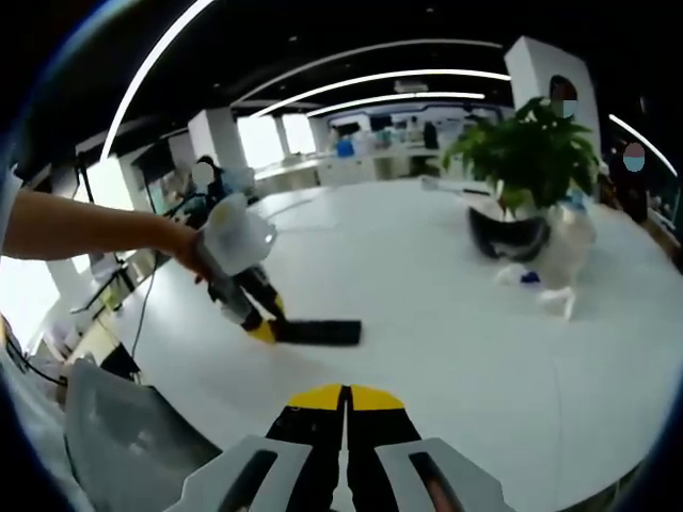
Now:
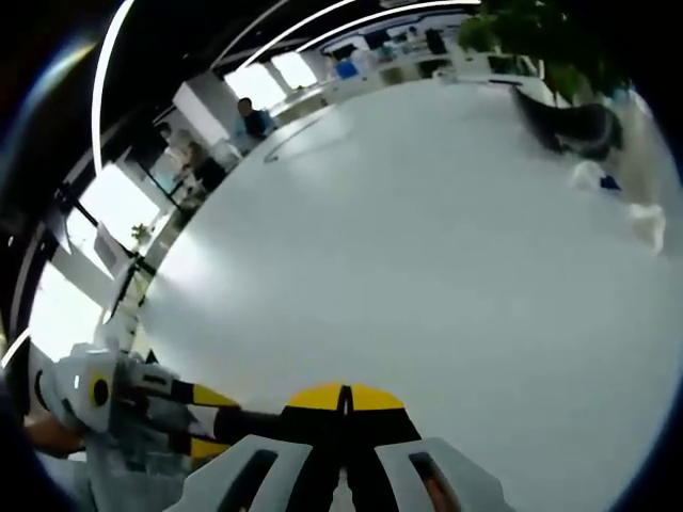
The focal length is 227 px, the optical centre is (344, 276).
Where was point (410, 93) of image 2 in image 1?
[393, 192]
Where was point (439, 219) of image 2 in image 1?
[391, 301]
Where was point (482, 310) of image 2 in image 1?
[410, 354]
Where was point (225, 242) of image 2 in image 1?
hidden
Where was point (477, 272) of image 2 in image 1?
[410, 334]
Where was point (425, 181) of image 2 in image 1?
[387, 275]
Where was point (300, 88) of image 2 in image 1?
[298, 154]
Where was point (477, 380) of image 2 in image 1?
[405, 391]
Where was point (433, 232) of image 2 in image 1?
[386, 308]
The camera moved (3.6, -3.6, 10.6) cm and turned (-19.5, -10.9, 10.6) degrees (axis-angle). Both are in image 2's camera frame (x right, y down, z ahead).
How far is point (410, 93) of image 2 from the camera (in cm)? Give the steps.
Same point in image 1: (393, 192)
Lens distortion: too large to triangulate
Depth by eye ~ 51.2 cm
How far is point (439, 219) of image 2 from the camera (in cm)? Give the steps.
Same point in image 1: (391, 301)
Lens distortion: too large to triangulate
Depth by eye ~ 20.1 cm
